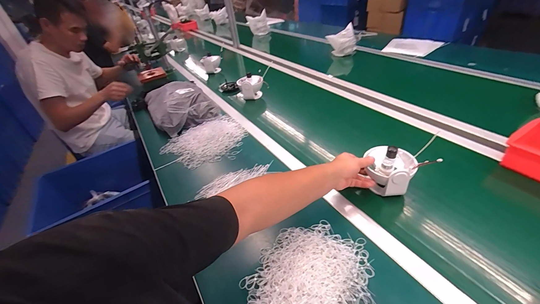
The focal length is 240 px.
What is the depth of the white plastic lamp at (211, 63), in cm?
152.8
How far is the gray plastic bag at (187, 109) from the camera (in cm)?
107.0
